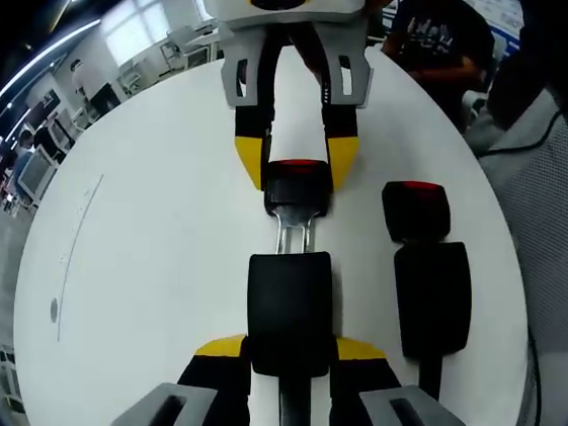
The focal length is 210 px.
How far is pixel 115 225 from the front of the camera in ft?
0.658

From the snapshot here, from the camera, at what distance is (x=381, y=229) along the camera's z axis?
15.5cm

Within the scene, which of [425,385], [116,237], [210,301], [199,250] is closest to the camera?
[425,385]

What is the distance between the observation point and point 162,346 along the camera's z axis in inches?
5.01

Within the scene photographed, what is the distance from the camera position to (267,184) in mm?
167

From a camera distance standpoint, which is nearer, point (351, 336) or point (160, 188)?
point (351, 336)

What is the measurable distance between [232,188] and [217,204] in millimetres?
21

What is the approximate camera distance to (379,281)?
13.5cm

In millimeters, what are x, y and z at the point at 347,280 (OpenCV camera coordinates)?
(45, 47, 139)

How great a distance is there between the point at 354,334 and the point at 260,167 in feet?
0.448

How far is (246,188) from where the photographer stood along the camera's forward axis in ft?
0.631

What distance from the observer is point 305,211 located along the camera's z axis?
15.6 cm

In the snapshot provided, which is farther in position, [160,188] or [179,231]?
[160,188]

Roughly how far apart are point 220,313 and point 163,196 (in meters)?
0.142

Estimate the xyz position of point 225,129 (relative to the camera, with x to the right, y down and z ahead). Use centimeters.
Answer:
(-7.4, -10.8, 25.0)

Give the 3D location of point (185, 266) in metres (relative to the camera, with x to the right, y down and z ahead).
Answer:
(-0.082, 0.043, 0.161)

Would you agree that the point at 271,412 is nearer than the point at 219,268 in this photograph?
Yes

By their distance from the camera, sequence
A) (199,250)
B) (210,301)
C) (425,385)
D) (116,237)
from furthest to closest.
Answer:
1. (116,237)
2. (199,250)
3. (210,301)
4. (425,385)

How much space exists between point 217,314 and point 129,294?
101mm

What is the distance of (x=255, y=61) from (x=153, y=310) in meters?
0.209

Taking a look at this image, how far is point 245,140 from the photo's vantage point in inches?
5.77

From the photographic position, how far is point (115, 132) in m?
0.354

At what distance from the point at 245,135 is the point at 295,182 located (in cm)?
5.1
